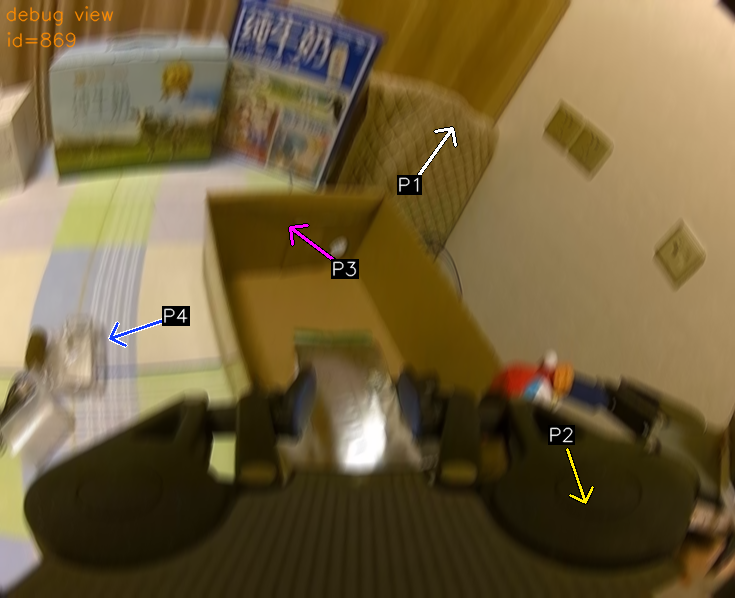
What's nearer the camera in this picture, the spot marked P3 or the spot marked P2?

The spot marked P2.

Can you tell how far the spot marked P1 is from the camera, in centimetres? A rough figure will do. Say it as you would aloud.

Sixty-nine centimetres.

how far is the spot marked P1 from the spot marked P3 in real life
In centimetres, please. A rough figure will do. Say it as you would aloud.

Fifty-two centimetres.

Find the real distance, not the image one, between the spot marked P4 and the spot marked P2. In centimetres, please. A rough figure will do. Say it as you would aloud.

Thirty-nine centimetres.

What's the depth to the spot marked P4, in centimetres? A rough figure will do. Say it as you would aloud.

Twenty-nine centimetres.

